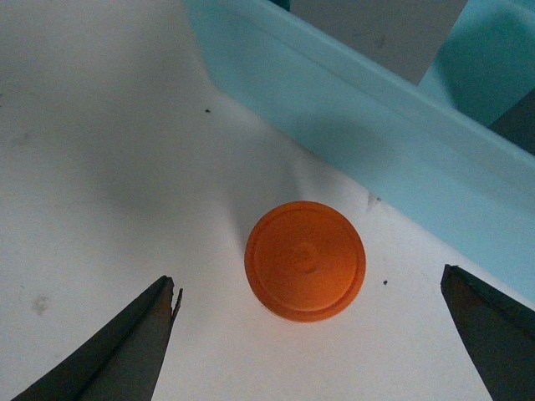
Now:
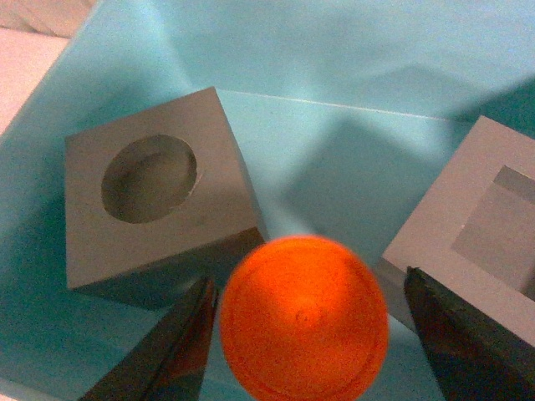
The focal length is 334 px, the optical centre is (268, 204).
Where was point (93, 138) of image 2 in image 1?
out of view
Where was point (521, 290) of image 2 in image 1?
out of view
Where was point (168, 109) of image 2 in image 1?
out of view
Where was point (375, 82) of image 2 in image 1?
out of view
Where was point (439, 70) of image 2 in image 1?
out of view
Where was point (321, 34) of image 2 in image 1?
out of view
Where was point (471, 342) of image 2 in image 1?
on the gripper
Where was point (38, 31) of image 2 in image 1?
out of view
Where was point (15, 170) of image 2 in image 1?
out of view
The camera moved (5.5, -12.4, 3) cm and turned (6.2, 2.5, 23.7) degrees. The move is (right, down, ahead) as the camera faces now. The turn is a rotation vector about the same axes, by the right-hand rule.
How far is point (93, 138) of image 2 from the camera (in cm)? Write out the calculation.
Match in image 1: out of view, so can't triangulate
Depth by eye ≈ 18.4 cm
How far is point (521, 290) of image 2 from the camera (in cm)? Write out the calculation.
Match in image 1: out of view, so can't triangulate
Depth by eye ≈ 13.1 cm
